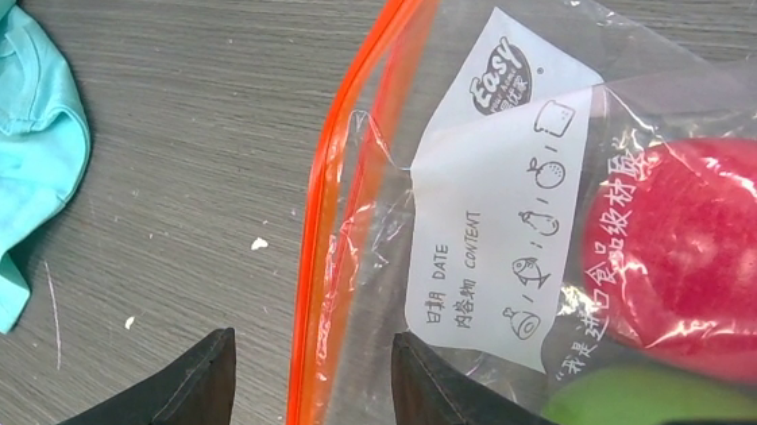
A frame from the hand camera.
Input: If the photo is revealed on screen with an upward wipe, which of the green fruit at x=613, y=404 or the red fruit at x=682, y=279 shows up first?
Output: The green fruit
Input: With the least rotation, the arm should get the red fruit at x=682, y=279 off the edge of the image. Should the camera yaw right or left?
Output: Left
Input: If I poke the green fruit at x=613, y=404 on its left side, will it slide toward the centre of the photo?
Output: No
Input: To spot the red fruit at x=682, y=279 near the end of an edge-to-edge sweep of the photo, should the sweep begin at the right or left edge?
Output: Left
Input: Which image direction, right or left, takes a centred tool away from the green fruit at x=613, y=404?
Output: Left
